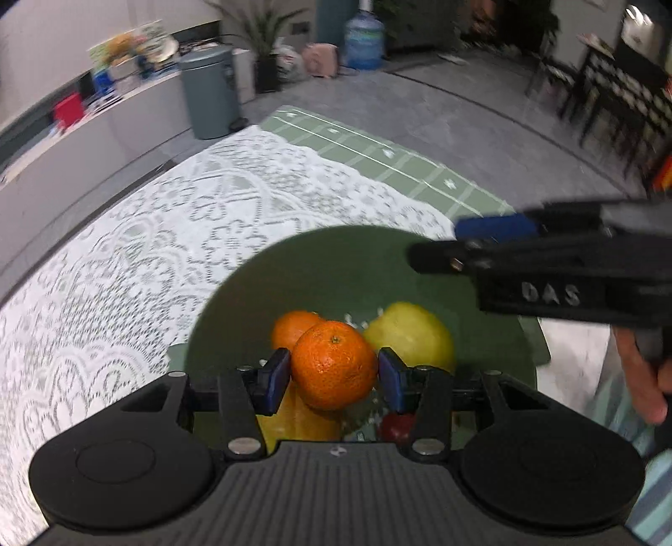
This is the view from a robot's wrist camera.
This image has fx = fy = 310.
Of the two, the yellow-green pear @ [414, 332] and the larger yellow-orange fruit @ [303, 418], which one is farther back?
yellow-green pear
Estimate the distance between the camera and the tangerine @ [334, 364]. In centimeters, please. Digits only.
13.7
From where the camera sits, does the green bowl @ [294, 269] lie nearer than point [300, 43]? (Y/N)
Y
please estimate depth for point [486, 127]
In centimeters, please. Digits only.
140.9
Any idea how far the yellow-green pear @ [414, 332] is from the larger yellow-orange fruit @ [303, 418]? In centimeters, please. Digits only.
8.4
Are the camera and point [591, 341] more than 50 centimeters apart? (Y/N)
N
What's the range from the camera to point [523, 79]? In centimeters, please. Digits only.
236.4
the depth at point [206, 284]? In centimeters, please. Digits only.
27.8
